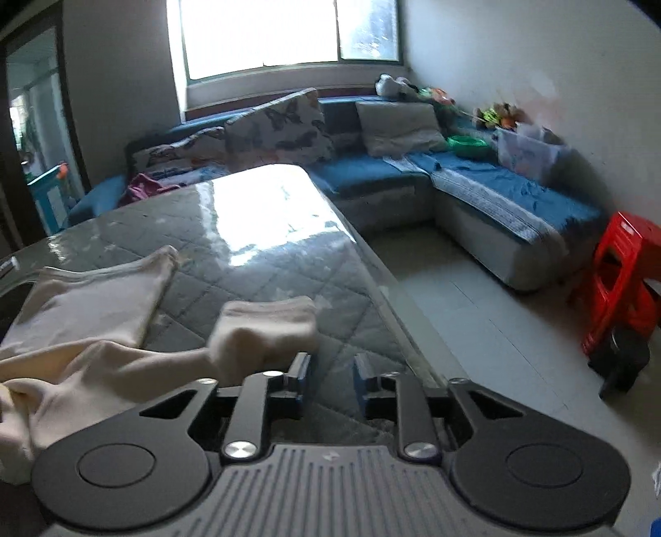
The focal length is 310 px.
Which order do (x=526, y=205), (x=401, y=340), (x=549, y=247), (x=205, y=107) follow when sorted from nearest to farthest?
(x=401, y=340) → (x=549, y=247) → (x=526, y=205) → (x=205, y=107)

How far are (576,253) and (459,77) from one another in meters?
1.713

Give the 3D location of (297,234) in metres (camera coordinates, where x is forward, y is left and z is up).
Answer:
(0.374, 0.041, 0.068)

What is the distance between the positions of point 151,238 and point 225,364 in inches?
13.05

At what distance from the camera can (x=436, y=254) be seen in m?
1.558

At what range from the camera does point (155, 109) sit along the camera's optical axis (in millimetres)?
1507

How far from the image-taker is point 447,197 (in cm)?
148.8

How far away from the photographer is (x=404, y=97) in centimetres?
191.6

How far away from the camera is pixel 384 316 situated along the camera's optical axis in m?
0.253

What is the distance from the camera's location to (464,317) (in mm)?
1191

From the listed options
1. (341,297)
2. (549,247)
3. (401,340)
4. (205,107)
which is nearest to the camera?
(401,340)

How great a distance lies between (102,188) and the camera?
4.174ft

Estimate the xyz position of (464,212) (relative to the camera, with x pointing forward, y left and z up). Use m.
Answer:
(1.398, -0.671, 0.378)

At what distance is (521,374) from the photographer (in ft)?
3.087

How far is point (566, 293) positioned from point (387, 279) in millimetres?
1505

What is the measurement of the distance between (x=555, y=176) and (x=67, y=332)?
1.964 m

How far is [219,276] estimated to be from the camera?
314 millimetres

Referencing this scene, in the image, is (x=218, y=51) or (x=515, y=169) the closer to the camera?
(x=515, y=169)

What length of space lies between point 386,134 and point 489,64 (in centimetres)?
99.7

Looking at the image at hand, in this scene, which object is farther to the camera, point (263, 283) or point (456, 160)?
point (456, 160)

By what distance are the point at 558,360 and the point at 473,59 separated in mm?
2120

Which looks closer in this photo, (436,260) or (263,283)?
(263,283)

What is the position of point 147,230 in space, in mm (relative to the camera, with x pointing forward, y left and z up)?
(435, 302, 96)
